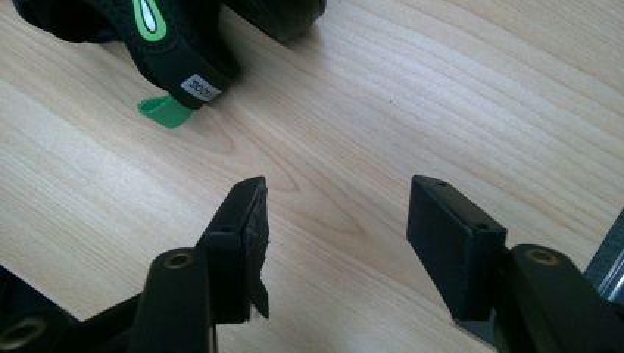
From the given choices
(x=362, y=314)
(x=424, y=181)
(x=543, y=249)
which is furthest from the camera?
(x=362, y=314)

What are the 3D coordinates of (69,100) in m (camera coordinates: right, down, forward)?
(-0.134, -0.042, 0.176)

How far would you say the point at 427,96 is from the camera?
0.545 ft

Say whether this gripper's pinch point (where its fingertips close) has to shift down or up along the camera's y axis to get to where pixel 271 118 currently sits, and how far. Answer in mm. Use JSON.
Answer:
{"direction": "up", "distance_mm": 37}

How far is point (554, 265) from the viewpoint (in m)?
0.065

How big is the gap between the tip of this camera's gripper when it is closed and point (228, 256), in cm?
5.1

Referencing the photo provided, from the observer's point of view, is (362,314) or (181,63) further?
(362,314)

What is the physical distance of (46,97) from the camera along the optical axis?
177 mm

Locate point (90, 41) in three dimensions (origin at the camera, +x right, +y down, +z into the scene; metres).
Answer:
(-0.114, -0.069, 0.164)

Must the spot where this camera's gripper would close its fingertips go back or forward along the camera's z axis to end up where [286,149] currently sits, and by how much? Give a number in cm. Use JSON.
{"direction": "forward", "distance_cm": 5.6}

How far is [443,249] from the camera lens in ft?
0.269

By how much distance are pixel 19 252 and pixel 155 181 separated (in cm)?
8.3

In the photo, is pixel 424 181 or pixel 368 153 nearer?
pixel 424 181

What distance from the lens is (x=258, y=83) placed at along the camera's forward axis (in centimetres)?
17.1

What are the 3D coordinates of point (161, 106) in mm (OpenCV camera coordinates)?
(-66, -30, 139)

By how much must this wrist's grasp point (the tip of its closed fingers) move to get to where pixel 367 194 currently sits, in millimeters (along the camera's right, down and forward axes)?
(20, 3, 52)

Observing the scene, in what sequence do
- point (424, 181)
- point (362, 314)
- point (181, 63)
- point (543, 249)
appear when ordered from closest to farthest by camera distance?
point (543, 249) < point (424, 181) < point (181, 63) < point (362, 314)

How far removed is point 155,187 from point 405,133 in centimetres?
13.5

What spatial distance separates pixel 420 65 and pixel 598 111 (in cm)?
9.2

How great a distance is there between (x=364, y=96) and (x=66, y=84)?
0.164 metres

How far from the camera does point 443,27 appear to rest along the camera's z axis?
16.8cm

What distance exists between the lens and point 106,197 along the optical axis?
0.562 feet

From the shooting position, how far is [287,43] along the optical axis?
0.172 meters

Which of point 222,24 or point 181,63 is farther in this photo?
point 222,24

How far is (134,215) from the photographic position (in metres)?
0.170
